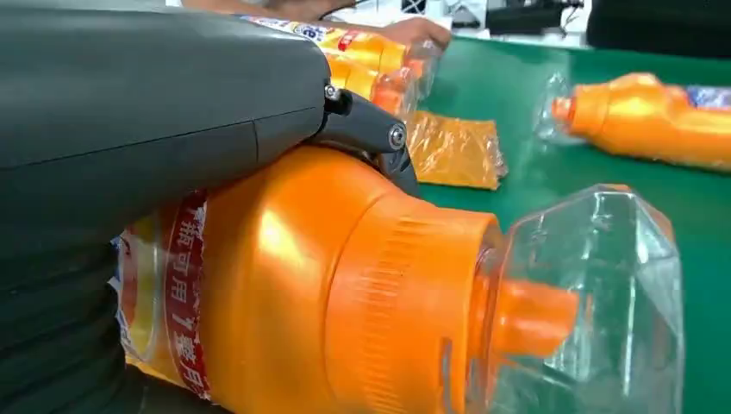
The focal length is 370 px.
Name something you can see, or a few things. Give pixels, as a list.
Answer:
- bottle [345, 285]

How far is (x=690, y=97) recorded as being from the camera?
310 millimetres

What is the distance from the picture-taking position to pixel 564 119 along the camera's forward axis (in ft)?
1.14

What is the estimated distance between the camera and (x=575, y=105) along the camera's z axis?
33.7 centimetres

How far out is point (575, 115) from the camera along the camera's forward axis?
0.34 metres

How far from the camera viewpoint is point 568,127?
34.9 cm
